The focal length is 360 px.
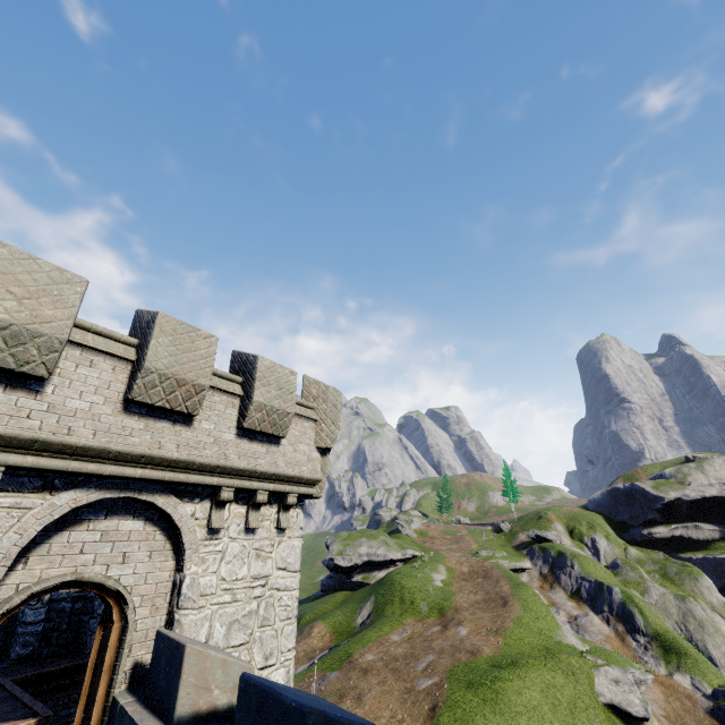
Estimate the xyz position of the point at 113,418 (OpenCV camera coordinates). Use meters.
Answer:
(-4.47, 1.01, 6.52)

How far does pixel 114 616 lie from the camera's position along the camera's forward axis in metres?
6.57

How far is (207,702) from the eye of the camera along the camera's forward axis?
542 centimetres

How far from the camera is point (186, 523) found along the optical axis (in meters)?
7.50

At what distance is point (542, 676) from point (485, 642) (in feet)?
19.2

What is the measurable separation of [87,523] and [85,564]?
2.20 feet

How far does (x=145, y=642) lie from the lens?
675cm

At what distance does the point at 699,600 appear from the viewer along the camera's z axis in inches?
1641

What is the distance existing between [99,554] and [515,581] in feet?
148

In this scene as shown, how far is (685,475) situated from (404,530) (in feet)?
147

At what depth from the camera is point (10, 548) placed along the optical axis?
5.36 m

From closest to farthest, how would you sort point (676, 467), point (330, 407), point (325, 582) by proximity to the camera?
point (330, 407) < point (325, 582) < point (676, 467)

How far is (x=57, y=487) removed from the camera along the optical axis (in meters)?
6.03

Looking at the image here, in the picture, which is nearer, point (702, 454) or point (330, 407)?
point (330, 407)

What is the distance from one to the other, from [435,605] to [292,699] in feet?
134

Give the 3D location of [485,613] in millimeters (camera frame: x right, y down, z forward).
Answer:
(11655, 23794, 34375)

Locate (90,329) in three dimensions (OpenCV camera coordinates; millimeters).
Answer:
(-4950, -607, 6586)

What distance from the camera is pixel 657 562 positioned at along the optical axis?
161 ft

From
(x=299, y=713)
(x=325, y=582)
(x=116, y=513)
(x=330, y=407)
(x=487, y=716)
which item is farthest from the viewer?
(x=325, y=582)

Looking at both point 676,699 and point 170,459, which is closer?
point 170,459

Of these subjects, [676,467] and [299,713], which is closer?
[299,713]

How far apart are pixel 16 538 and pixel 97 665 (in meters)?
2.93

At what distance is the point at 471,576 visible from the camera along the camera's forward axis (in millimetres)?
44531
